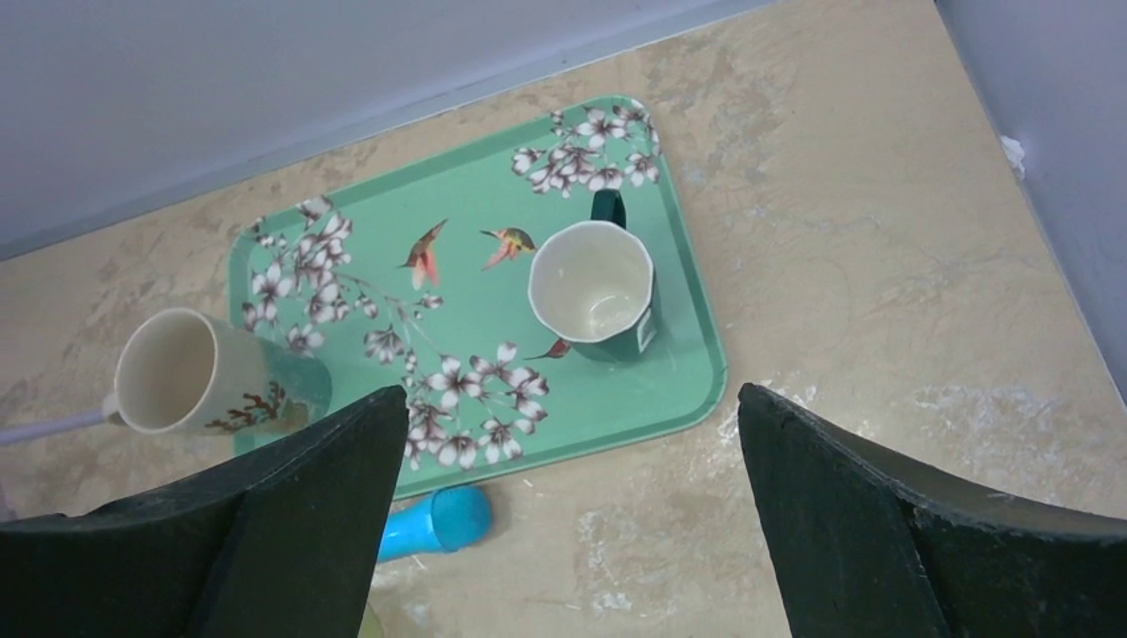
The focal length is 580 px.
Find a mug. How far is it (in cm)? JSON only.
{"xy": [275, 384], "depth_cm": 45.9}
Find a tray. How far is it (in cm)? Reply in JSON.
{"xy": [378, 279], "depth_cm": 55.0}
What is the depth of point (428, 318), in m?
0.53
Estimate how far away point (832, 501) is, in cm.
9.4
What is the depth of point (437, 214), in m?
0.55
